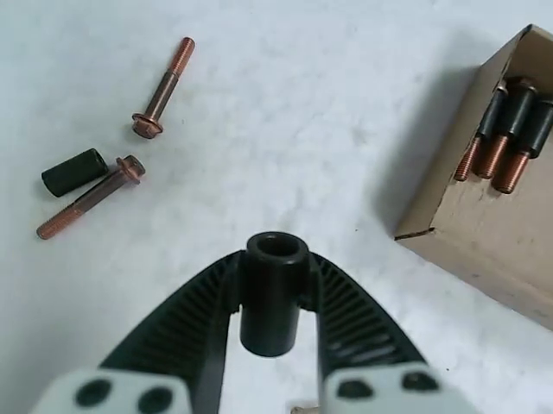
<question>Depth estimate for the cardboard box at (467,233), please. Round it.</question>
<answer>Around 26 cm</answer>
<question>Depth estimate for pixel (463,351), please. Round it.</question>
<answer>Around 25 cm</answer>
<question>Depth estimate for the black sleeve at (273,302), please. Round it.</question>
<answer>Around 12 cm</answer>
<question>Depth estimate for pixel (193,354), please. Round it.</question>
<answer>Around 9 cm</answer>
<question>Depth estimate for pixel (209,94), please. Round it.</question>
<answer>Around 27 cm</answer>
<question>Depth estimate for pixel (188,197), please. Round it.</question>
<answer>Around 25 cm</answer>
<question>Could you check if pixel (286,39) is closer to the camera than 70 cm? (yes/no)</question>
<answer>Yes</answer>
<question>For the log: distance between the cardboard box at (467,233) and pixel (209,94)? Round it.</question>
<answer>Around 20 cm</answer>
